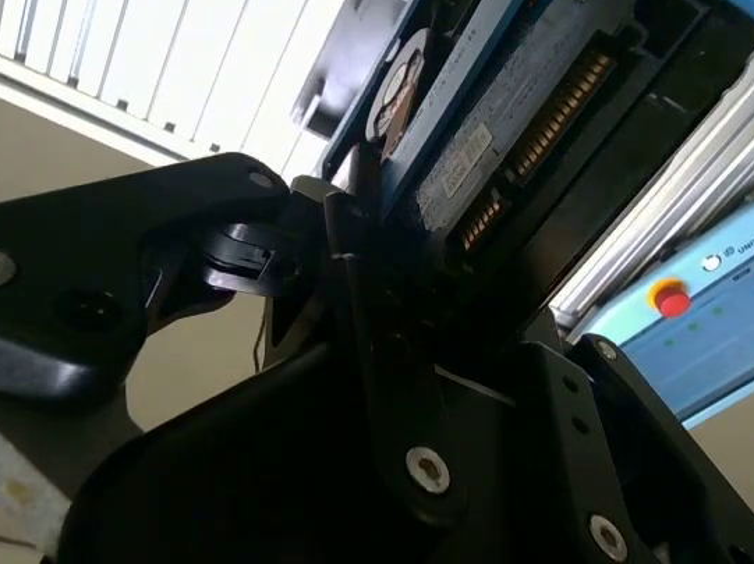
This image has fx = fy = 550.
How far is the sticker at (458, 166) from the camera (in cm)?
11.0
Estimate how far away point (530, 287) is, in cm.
10.1
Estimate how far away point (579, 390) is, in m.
0.10
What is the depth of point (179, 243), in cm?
9.3
